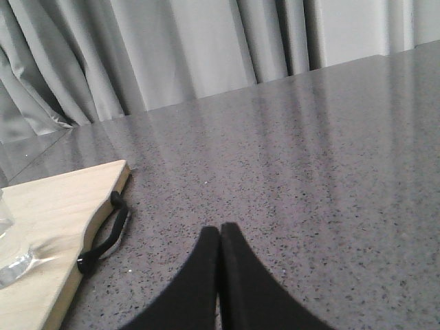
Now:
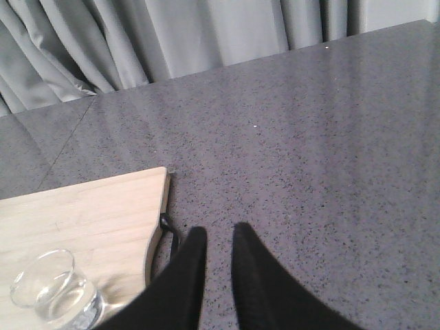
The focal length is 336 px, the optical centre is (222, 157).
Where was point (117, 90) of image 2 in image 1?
[93, 122]
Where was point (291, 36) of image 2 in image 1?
[259, 72]
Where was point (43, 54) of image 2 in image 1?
[23, 85]
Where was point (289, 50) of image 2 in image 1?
[257, 83]
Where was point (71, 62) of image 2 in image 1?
[50, 95]
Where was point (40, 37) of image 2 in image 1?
[21, 68]
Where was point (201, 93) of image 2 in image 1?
[172, 116]
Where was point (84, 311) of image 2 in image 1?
[10, 267]
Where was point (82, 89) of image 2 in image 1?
[58, 121]
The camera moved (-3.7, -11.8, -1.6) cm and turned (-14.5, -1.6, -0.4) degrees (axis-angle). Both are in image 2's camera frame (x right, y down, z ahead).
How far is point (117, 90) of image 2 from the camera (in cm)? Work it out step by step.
Same point in image 1: (93, 122)
Lens distortion: small
Corrected for the turn = (93, 122) rotated by (14.5, 1.6, 0.4) degrees = (97, 32)
Parallax in y = 32 - 90 = -58 px
Pixels from centre = 32 - 157 = -125 px
Depth = (focal length × move down - pixels from centre × move ahead) / parallax = (336 × (-11.8) - (-125) × (-1.6)) / (-58) = (-3964.8 - 200) / (-58) = -4164.8 / (-58) = 71.8 cm
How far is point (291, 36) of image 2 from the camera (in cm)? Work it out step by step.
Same point in image 1: (259, 72)
Lens distortion: small
Corrected for the turn = (259, 72) rotated by (14.5, 1.6, 0.4) degrees = (274, -27)
Parallax in y = -27 - 36 = -63 px
Pixels from centre = -27 - 157 = -184 px
Depth = (focal length × move down - pixels from centre × move ahead) / parallax = (336 × (-11.8) - (-184) × (-1.6)) / (-63) = (-3964.8 - 294.4) / (-63) = -4259.2 / (-63) = 67.6 cm
